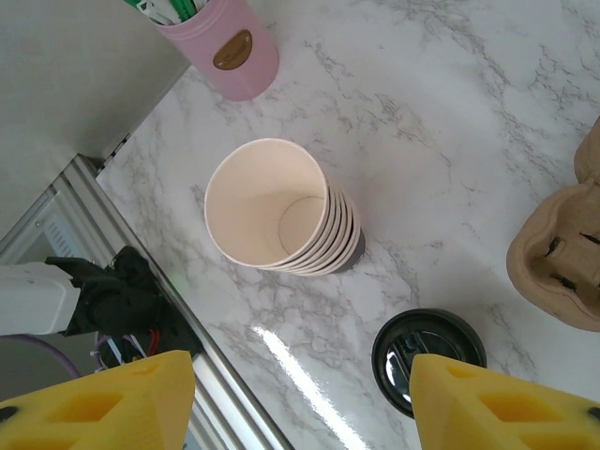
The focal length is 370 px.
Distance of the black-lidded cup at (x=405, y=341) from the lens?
Around 0.295 m

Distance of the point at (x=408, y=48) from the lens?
Around 0.463 m

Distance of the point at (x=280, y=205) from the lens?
Around 0.333 m

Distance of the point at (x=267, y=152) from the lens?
Around 0.258 m

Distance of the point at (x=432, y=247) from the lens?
Around 0.404 m

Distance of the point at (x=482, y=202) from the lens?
Around 0.397 m

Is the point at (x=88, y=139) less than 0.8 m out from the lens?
Yes

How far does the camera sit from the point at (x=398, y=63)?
Around 0.463 m

